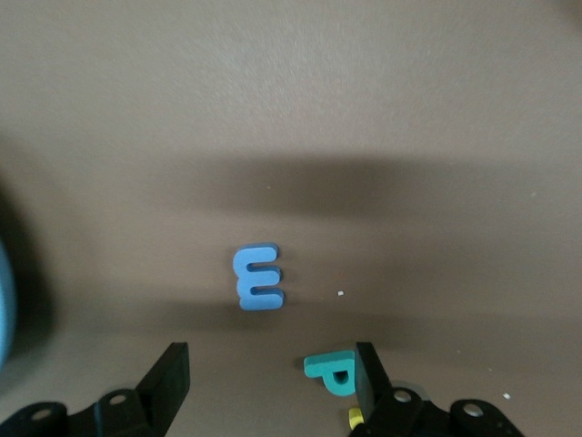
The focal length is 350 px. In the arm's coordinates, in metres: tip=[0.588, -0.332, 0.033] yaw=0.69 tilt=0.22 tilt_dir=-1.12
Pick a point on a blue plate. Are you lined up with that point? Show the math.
Blue plate: at (6, 279)
Where the gripper would land: (279, 308)
Gap right in the image ≈ -0.135 m
Gap up in the image ≈ 0.031 m
Image right, in the arm's axes = (cos(yaw), sin(yaw)) = (cos(0.69), sin(0.69)) = (0.771, 0.637)
Image up, in the arm's axes = (-sin(yaw), cos(yaw)) = (-0.637, 0.771)
Move = gap right × image right + gap up × image up = -0.135 × (0.771, 0.637) + 0.031 × (-0.637, 0.771) = (-0.124, -0.062) m
Target = tip + move = (0.588, -0.332) + (-0.124, -0.062) = (0.464, -0.394) m
Distance to move = √((-0.124)² + (-0.062)²) = 0.139 m
Lined up (within 0.02 m)? 0.139 ≥ 0.02, so no
